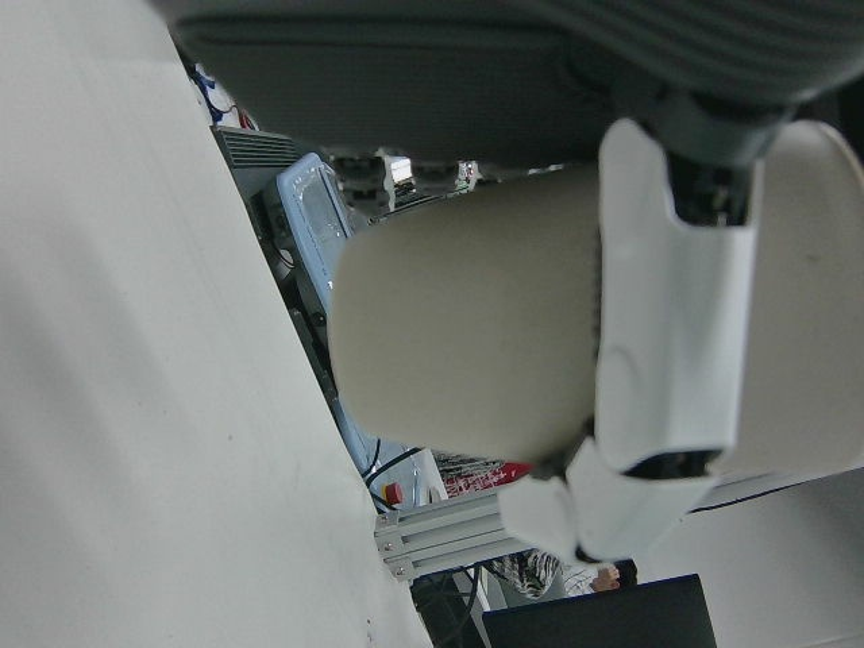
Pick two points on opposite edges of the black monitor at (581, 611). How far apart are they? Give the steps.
Actual size ≈ 29.0 cm
Edges: (497, 611), (706, 611)
Apparent size = 706 - 497 = 209 px
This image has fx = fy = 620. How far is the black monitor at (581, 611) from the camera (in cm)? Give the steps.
Depth = focal length * actual size / apparent size = 620 * 29.0 / 209 = 86.0 cm
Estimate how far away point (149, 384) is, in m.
0.343
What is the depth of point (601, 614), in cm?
88.4
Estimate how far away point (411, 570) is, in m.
0.622
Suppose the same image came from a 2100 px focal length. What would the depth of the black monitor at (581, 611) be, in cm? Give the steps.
Depth = focal length * actual size / apparent size = 2100 * 29.0 / 209 = 291.4 cm
